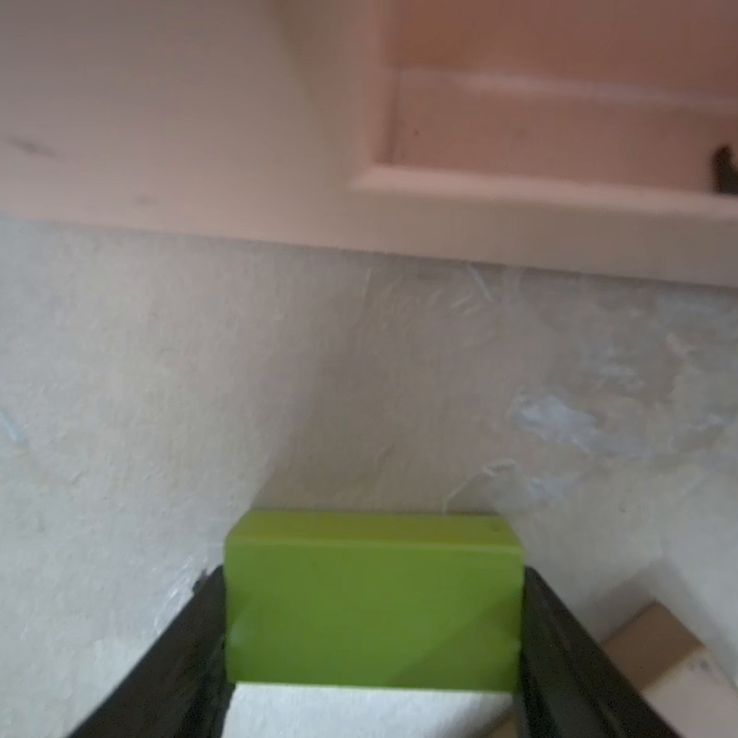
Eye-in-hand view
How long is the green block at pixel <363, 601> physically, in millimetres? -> 59
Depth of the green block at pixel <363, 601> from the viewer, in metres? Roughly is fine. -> 0.08
